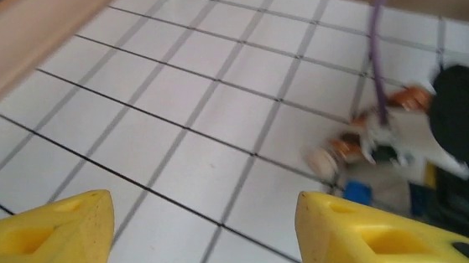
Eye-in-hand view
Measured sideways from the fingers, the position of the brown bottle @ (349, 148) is 0.172 m right.
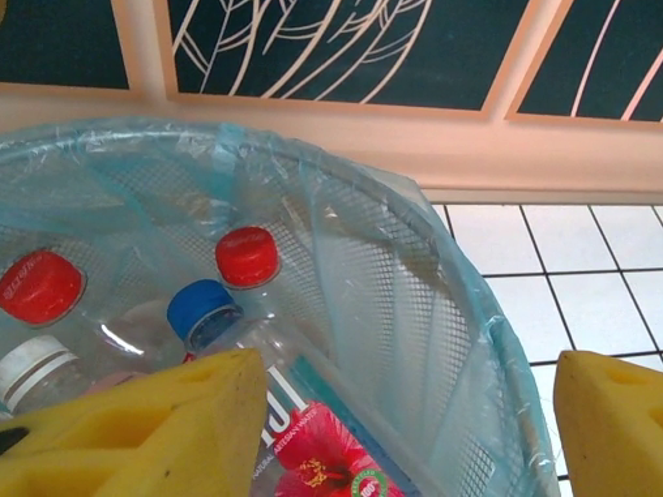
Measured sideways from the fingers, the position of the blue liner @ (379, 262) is 0.013 m left.
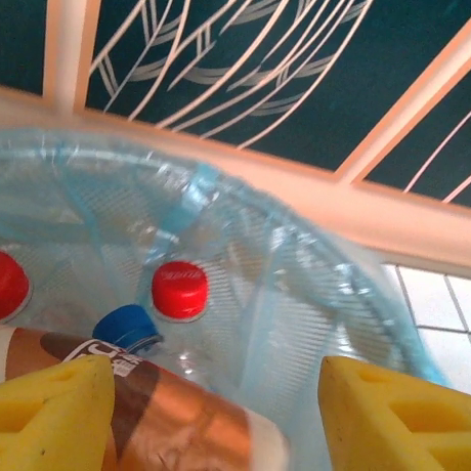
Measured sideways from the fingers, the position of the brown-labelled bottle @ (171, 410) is 0.013 m left.
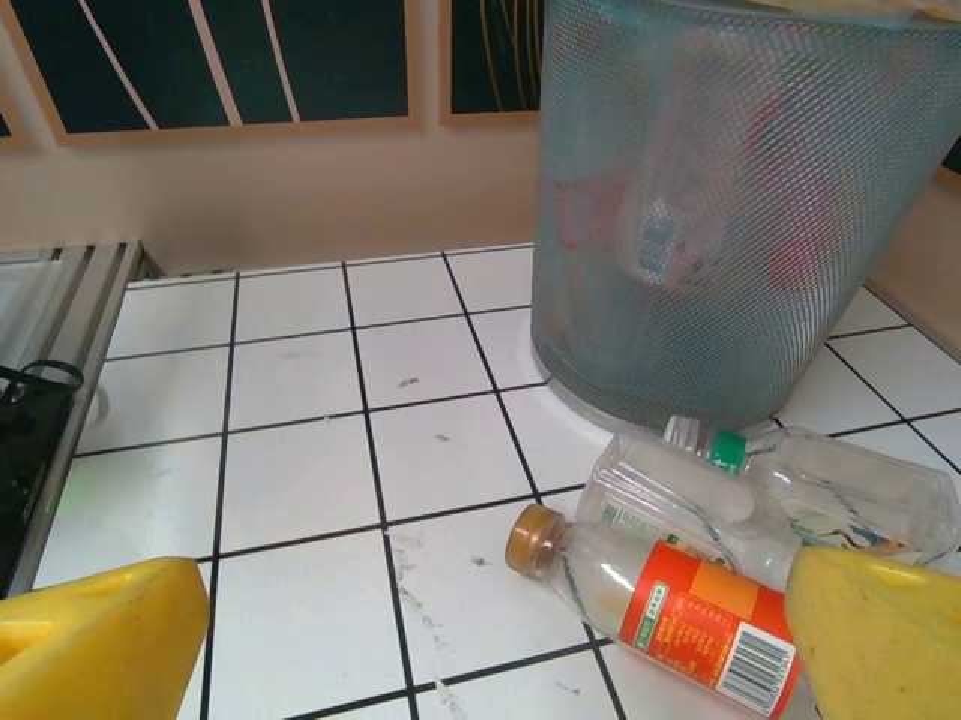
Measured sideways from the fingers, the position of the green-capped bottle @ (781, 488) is 0.175 m right.
